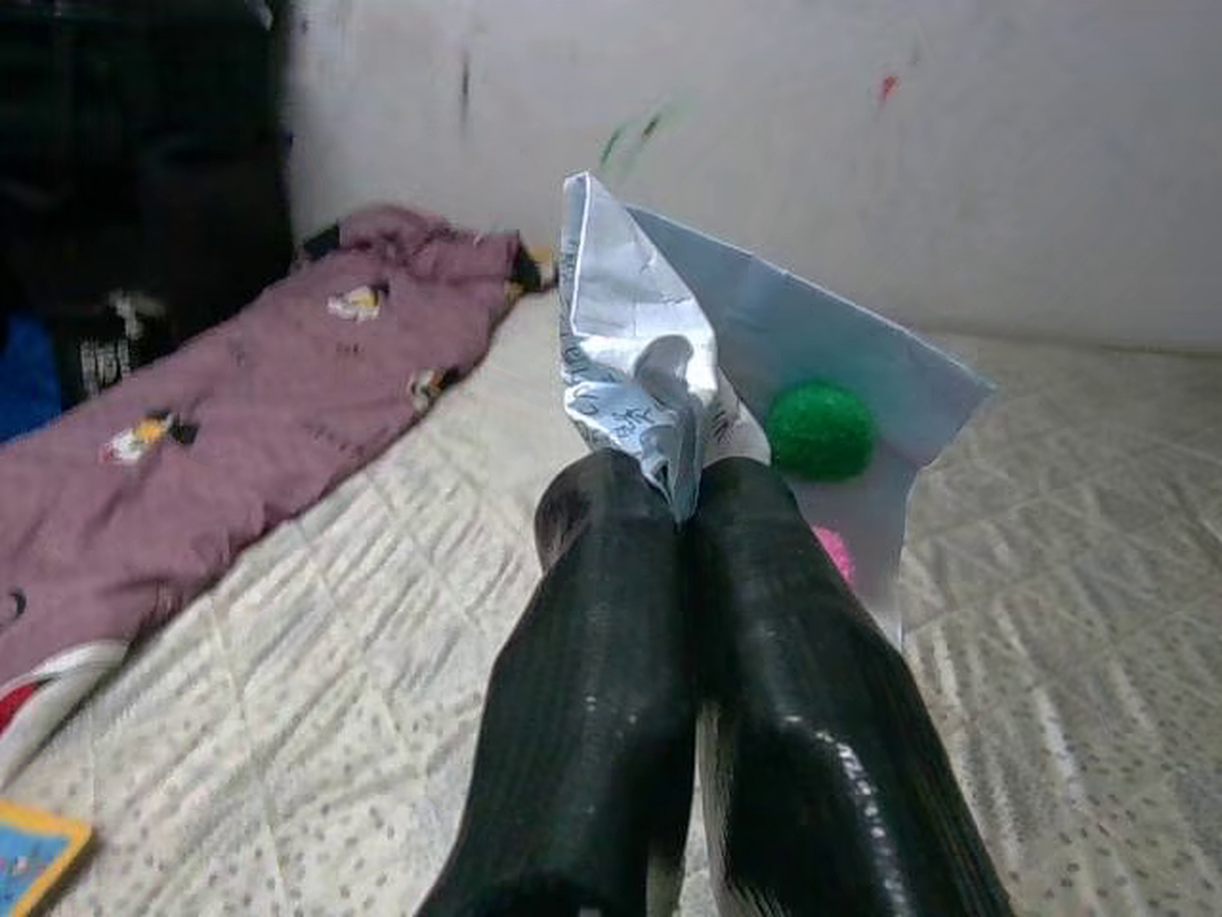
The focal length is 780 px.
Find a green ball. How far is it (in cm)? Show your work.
Pixel: (823, 430)
Edge pixels: (820, 381), (820, 482)
Apparent size = 482 - 381 = 101 px
Actual size ≈ 1.8 cm
Depth = focal length × actual size / apparent size = 780 × 1.8 / 101 = 13.9 cm
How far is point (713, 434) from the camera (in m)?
0.096
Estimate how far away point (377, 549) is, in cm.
75.5
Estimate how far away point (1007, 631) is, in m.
0.671
